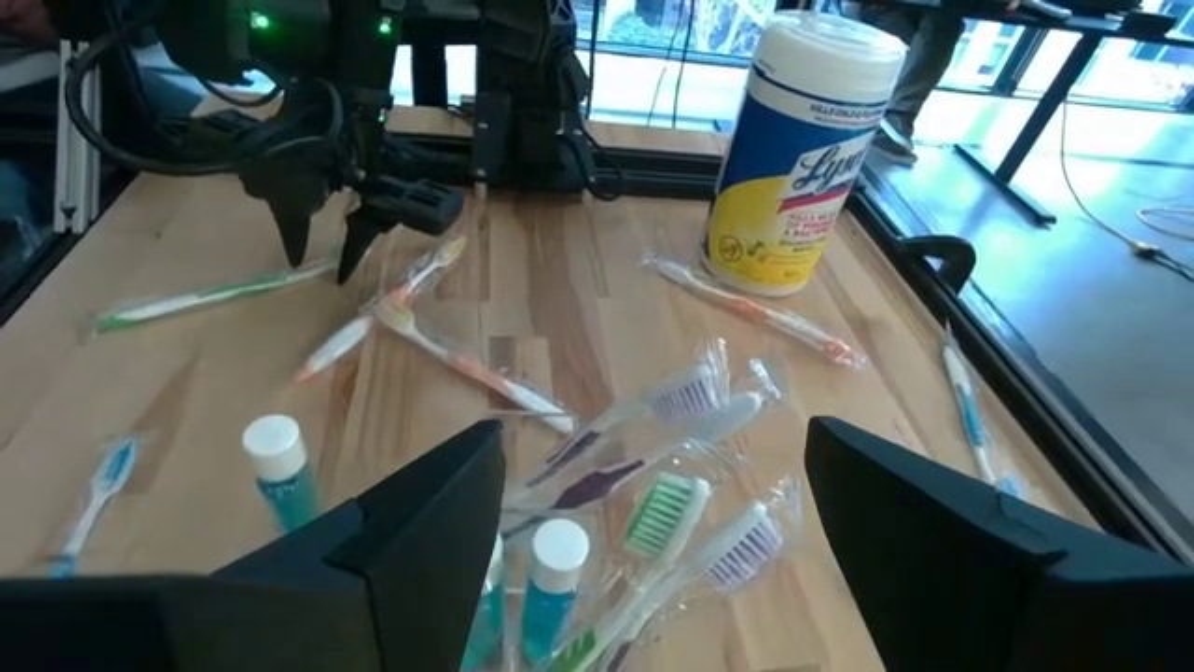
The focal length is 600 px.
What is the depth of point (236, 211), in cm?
52.3
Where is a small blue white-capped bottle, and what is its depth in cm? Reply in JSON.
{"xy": [271, 439], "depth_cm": 26.0}
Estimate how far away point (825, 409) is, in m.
0.451
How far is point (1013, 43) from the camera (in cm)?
339.1
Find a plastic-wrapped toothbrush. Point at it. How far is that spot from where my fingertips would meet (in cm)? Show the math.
Where the fingertips would meet: at (667, 438), depth ≈ 10.9 cm
Plastic-wrapped toothbrush: at (752, 310), depth ≈ 51.7 cm
Forward = object depth - fingertip depth = 51.7 - 10.9 = 40.8 cm
Right of the fingertips ≈ 11.3 cm
Down from the fingertips ≈ -4.0 cm
Distance = √(forward² + right² + down²) = √(40.8² + 11.3² + (-4.0)²) = 42.5 cm
